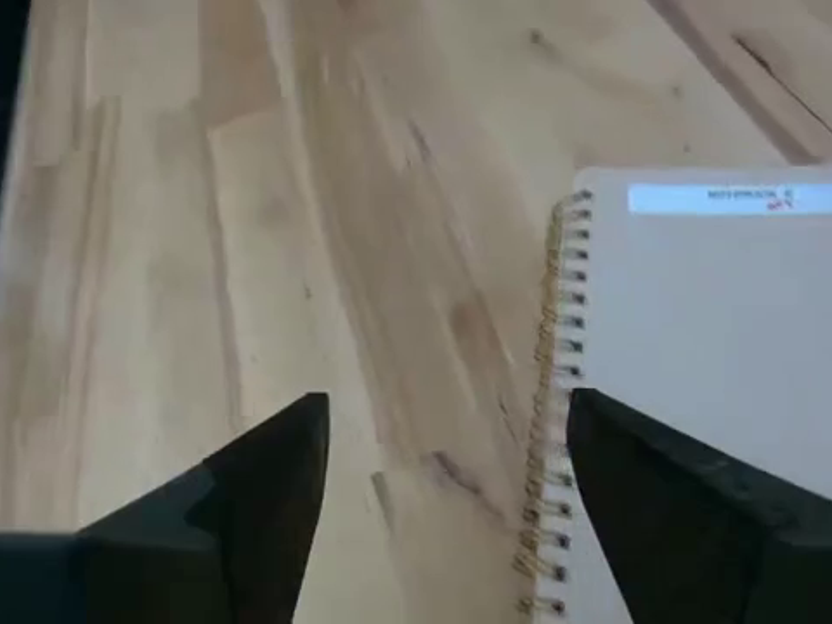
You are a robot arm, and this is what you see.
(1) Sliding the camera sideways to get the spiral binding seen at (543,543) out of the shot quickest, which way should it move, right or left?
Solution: left
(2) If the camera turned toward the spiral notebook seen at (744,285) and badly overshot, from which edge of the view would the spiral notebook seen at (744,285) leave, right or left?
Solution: left
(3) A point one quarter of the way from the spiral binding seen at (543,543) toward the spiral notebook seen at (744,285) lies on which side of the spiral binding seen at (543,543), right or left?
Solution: right
